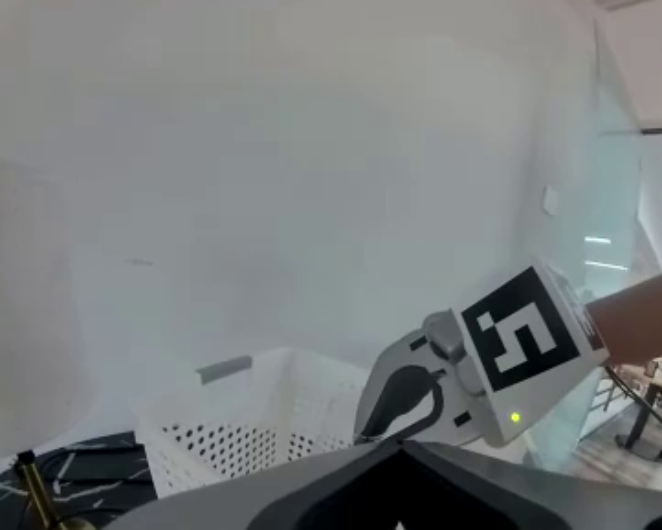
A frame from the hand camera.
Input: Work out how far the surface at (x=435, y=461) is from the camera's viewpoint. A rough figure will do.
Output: Roughly 77 mm.
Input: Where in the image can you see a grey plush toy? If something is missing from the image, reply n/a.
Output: n/a
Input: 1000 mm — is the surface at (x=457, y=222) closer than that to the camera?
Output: Yes.
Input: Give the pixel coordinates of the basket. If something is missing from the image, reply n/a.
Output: (x=250, y=426)
